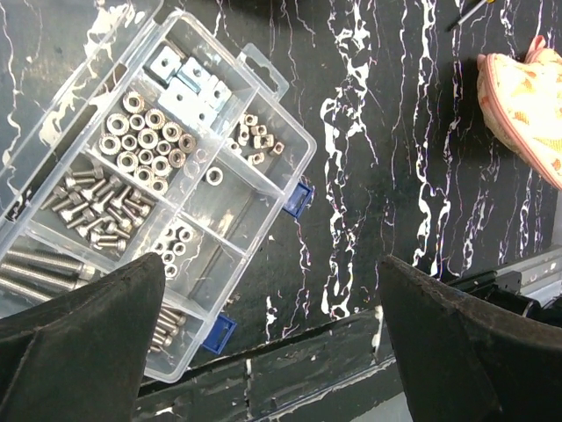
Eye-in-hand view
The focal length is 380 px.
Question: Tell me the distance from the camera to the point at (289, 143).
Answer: Approx. 300 millimeters.

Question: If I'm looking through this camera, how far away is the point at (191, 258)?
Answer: Approx. 284 millimeters.

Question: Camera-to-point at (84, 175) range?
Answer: Approx. 228 millimeters.

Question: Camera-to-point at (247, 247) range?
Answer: Approx. 275 millimeters.

